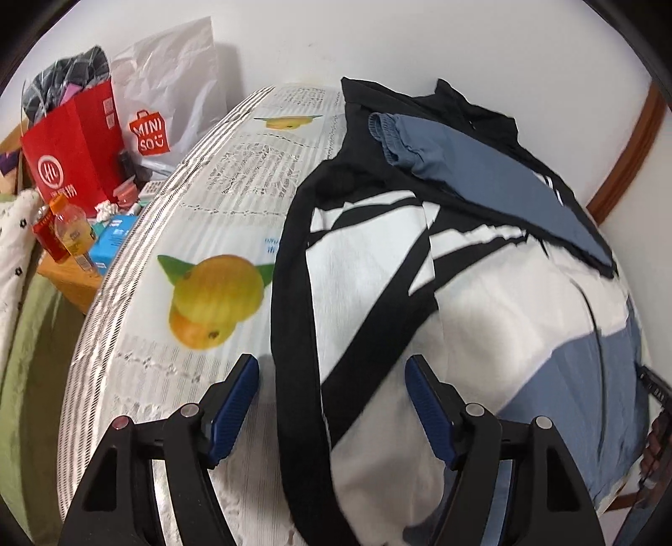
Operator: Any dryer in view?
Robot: no
